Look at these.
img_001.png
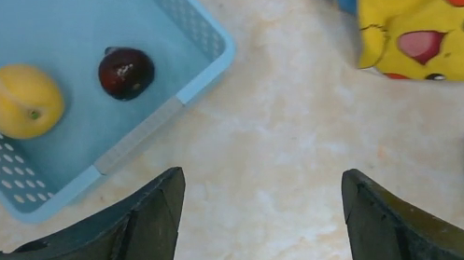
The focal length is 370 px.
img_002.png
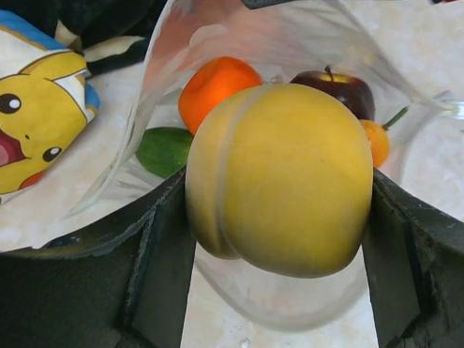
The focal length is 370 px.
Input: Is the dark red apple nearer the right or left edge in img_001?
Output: Left
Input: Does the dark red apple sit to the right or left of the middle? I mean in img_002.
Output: Right
